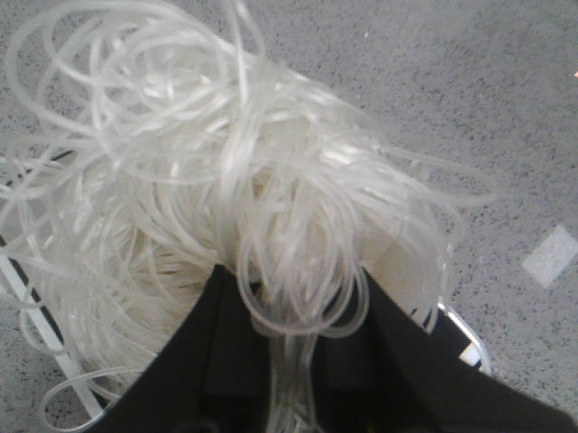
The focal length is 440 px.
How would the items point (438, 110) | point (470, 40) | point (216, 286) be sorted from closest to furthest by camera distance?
point (216, 286) → point (438, 110) → point (470, 40)

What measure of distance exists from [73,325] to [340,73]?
0.229m

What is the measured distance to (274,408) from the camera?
3.77 inches

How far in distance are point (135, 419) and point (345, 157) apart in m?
0.075

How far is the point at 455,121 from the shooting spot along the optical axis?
1.006 feet

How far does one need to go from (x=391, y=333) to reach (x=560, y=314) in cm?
21.8

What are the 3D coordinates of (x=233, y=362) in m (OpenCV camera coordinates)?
(-0.010, 0.029, 0.078)

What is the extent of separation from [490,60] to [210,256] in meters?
0.313

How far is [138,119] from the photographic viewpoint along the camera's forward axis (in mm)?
118

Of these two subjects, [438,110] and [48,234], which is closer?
[48,234]

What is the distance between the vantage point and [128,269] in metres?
0.130

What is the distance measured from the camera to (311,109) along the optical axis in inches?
4.51

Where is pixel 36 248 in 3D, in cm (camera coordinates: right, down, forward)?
(-9.5, 1.9, 16.7)

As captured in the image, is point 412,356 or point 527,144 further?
point 527,144

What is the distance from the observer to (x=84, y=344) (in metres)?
0.153

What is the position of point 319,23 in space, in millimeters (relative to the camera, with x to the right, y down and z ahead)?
(22, -128, 328)

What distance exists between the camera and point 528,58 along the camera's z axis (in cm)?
35.5

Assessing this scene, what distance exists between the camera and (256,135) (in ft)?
0.357

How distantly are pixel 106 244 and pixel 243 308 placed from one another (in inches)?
2.23

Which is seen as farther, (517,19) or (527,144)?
(517,19)

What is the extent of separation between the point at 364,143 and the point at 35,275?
13.3 centimetres

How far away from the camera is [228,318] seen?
0.090 metres

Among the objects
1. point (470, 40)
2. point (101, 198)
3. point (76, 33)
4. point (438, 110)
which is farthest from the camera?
point (470, 40)
